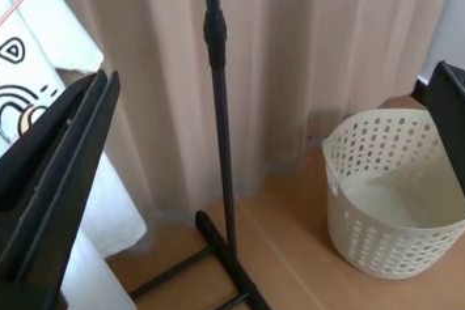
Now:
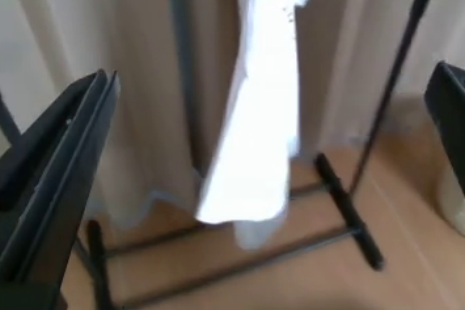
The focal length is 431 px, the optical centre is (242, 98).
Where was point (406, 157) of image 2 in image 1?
[294, 195]
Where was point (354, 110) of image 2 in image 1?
hidden
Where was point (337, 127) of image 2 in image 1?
[214, 179]
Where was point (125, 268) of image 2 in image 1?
out of view
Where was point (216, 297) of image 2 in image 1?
out of view
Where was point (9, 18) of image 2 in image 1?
out of view
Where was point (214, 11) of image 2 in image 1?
out of view
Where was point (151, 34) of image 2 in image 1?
out of view
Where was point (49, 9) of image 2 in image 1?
out of view
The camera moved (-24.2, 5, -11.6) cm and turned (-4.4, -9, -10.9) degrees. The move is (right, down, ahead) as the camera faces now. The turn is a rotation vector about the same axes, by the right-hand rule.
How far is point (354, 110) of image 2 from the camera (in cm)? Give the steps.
Same point in image 1: hidden, so can't triangulate
Depth by eye ≈ 141.1 cm
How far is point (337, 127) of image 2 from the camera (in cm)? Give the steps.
Same point in image 1: (214, 179)
Lens distortion: small
Corrected for the turn = (214, 179) rotated by (4.4, 9, 10.9) degrees = (270, 145)
Parallax in x = 270 − 337 = -67 px
Pixels from centre = 270 − 242 = 28 px
Depth = (focal length × move right − pixels from centre × move ahead) / parallax = (431 × (-24.2) − 28 × (-11.6)) / (-67) = (-10430.2 − (-324.8)) / (-67) = -10105.4 / (-67) = 150.8 cm
